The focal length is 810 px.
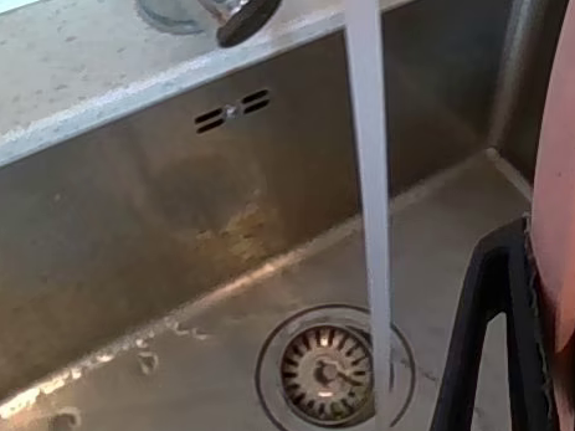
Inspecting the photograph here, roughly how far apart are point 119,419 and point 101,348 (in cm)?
5.7

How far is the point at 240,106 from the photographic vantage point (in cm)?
54.8

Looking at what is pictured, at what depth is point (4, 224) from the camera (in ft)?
1.69

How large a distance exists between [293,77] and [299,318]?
214mm

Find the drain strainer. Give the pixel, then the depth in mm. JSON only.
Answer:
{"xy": [324, 374], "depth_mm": 649}

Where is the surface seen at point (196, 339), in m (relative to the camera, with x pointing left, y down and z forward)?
(0.070, 0.100, 0.669)

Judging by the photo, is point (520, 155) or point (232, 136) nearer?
point (232, 136)

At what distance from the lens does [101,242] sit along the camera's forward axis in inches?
22.49

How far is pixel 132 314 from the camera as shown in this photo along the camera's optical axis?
647 mm

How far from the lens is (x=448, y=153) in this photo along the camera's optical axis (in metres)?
0.72

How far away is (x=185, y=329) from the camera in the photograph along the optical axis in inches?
26.44

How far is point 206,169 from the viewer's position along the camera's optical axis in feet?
1.88

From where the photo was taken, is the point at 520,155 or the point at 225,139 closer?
the point at 225,139

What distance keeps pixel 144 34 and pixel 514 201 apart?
1.184 feet

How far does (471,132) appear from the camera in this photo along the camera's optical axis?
2.345 feet

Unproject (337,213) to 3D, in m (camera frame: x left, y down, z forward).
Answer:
(-0.043, -0.001, 0.693)

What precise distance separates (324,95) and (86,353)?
0.27 m
